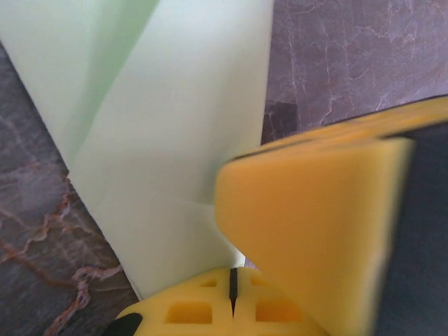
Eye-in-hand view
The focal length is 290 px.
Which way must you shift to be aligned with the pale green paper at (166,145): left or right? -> left
